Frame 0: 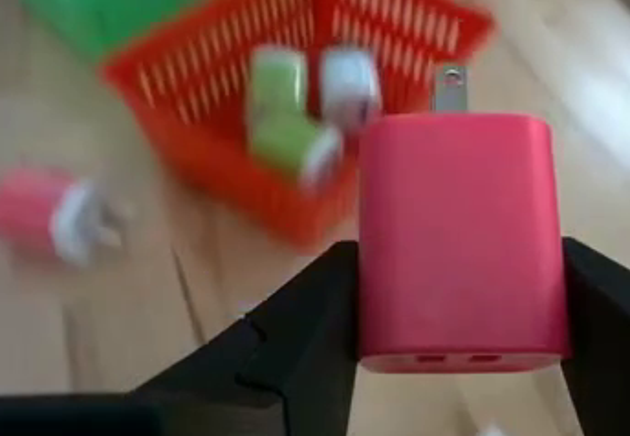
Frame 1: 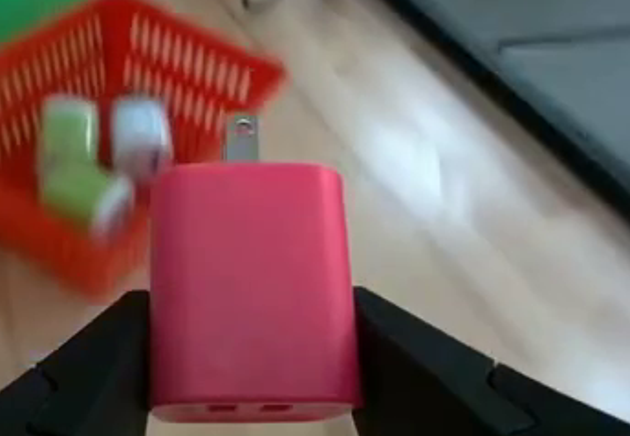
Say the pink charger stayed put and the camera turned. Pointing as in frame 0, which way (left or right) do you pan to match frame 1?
right
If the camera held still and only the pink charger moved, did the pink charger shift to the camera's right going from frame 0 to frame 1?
no
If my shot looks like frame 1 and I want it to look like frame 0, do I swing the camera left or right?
left
